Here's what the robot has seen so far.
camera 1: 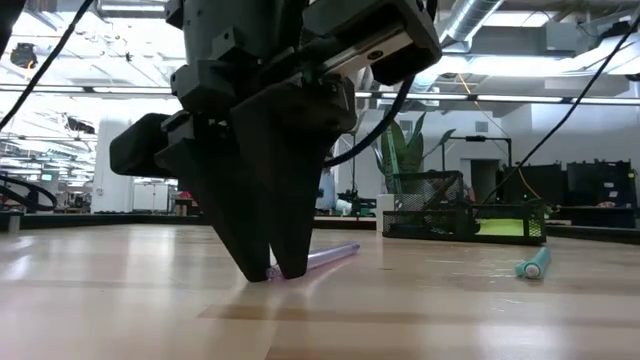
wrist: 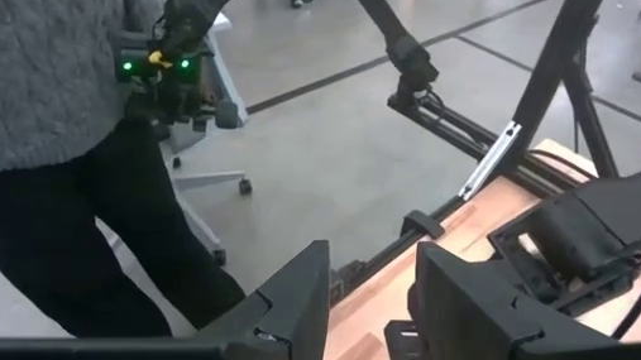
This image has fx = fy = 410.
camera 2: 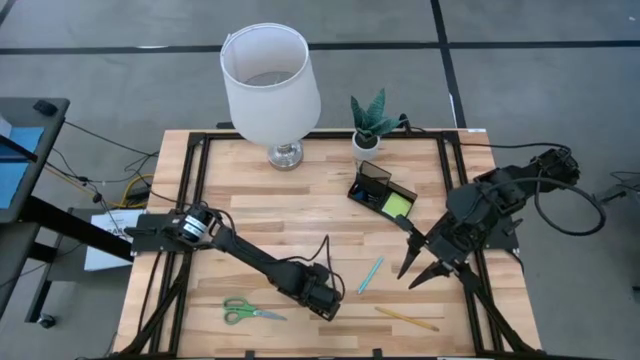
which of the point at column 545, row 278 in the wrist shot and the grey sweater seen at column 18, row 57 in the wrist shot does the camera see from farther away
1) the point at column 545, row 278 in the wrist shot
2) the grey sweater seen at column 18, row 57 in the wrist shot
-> 2
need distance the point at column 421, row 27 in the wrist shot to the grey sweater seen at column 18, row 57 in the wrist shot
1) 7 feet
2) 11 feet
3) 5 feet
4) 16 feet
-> 2
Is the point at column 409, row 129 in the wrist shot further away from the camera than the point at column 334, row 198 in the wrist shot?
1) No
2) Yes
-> 2
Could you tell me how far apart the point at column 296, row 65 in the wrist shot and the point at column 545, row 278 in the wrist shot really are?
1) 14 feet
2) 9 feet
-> 2
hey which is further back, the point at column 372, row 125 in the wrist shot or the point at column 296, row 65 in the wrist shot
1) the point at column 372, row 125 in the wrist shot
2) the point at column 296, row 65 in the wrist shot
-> 2
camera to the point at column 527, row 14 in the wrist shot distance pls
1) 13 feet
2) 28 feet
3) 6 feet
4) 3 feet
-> 1
